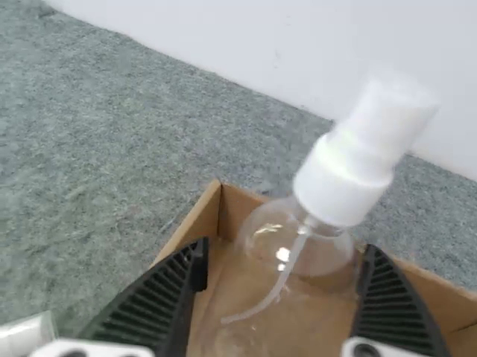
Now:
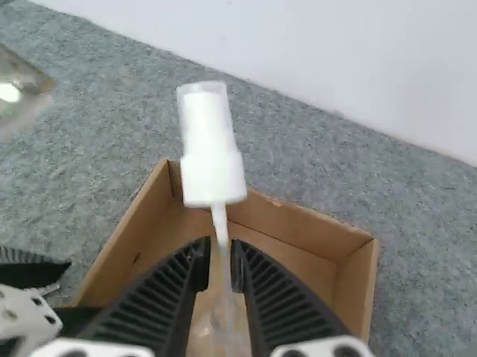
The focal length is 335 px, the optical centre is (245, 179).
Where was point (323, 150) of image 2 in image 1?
[395, 190]
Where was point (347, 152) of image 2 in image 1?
[423, 195]
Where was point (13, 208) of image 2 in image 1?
[15, 232]
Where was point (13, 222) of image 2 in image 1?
[13, 249]
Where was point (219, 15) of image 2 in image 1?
[277, 32]
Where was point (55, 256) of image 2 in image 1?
[58, 300]
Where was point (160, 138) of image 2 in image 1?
[201, 162]
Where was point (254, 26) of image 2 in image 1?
[317, 45]
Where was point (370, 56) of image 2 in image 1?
[454, 83]
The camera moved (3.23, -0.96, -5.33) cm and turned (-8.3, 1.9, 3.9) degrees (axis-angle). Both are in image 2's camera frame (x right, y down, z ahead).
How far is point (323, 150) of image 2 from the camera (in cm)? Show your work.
Same point in image 1: (395, 190)
Lens distortion: small
Without the rotation = (395, 190) rotated by (8.3, -1.9, -3.9) degrees = (382, 132)
Parallax in x = 382 - 323 = 59 px
Pixels from centre = 382 - 245 = 137 px
Depth = (focal length * move right - pixels from centre * move ahead) / parallax = (335 * 3.23 - 137 * (-5.33)) / 59 = (1082.05 - (-730.21)) / 59 = 1812.26 / 59 = 30.7 cm
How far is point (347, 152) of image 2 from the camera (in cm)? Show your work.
Same point in image 1: (423, 195)
Lens distortion: small
Without the rotation = (423, 195) rotated by (8.3, -1.9, -3.9) degrees = (409, 135)
Parallax in x = 409 - 347 = 62 px
Pixels from centre = 409 - 245 = 164 px
Depth = (focal length * move right - pixels from centre * move ahead) / parallax = (335 * 3.23 - 164 * (-5.33)) / 62 = (1082.05 - (-874.12)) / 62 = 1956.17 / 62 = 31.6 cm
